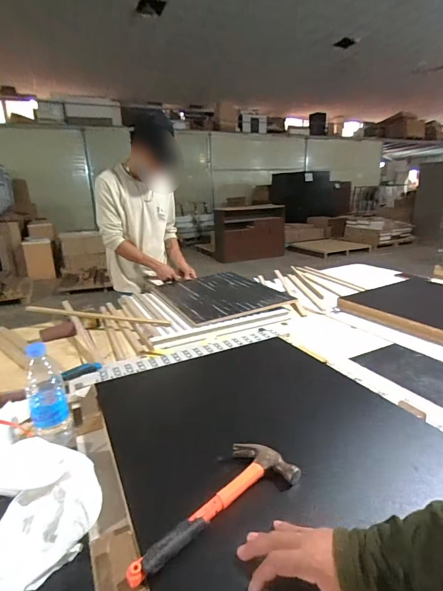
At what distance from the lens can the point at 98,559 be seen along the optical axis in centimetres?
42.8

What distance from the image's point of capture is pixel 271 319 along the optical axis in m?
1.20

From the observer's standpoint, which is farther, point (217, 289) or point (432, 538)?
point (217, 289)

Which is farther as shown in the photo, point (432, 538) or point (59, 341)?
point (59, 341)

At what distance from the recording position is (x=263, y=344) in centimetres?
95.8

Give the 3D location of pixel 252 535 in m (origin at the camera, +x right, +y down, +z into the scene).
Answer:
(0.039, 0.294, 0.419)

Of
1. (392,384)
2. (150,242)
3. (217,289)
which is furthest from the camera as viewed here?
(150,242)

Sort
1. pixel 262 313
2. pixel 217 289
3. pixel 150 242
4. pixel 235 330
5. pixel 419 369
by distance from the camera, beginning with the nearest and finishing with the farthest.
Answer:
pixel 419 369
pixel 235 330
pixel 262 313
pixel 217 289
pixel 150 242

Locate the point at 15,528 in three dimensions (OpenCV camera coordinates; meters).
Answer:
(-0.281, 0.318, 0.466)

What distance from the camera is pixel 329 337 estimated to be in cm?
109.6

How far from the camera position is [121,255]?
1629 millimetres

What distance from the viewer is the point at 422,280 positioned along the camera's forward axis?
1512 mm

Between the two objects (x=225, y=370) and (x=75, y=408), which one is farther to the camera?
(x=225, y=370)

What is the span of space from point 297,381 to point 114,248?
1.15m

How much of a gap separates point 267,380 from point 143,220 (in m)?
1.15

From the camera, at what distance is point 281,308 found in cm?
131.4

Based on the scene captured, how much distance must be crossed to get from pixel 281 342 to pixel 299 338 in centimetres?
15.5

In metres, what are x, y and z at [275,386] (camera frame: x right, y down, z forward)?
(0.126, 0.214, 0.803)

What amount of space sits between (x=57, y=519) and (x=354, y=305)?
1117 millimetres

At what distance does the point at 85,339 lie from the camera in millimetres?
1139

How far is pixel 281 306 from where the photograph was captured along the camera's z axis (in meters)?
1.33

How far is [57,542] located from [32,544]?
0.04 meters

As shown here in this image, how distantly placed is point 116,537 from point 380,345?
0.89 m
